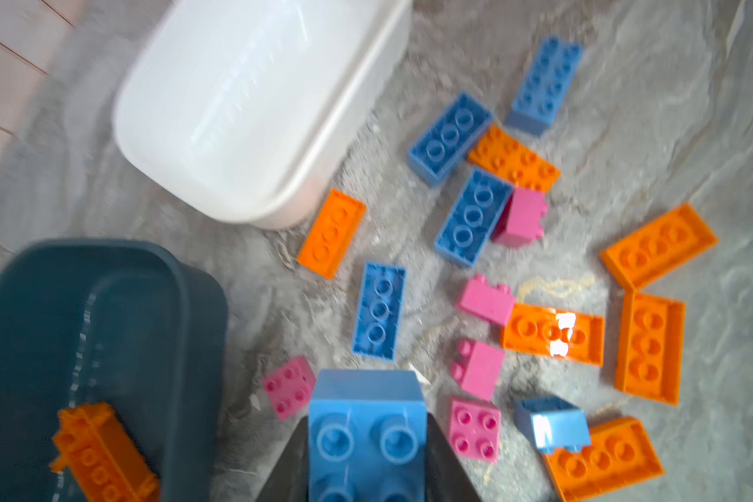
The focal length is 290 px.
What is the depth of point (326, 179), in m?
0.24
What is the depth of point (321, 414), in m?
0.08
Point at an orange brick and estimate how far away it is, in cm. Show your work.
Position in the image: (612, 465)
Opposite edges: (551, 477), (650, 443)
Apparent size = √((650 − 551)² + (477 − 443)²) = 105 px
Actual size ≈ 6.5 cm
Distance from the camera = focal length × actual size / apparent size = 290 × 6.5 / 105 = 18.0 cm
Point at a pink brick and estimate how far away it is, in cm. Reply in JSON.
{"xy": [288, 385], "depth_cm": 21.7}
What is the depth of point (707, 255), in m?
0.21
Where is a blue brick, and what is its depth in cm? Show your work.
Position in the image: (444, 143)
Opposite edges: (417, 174), (480, 104)
Apparent size = √((480 − 417)² + (174 − 104)²) = 94 px
Actual size ≈ 6.9 cm
Distance from the camera = focal length × actual size / apparent size = 290 × 6.9 / 94 = 21.3 cm
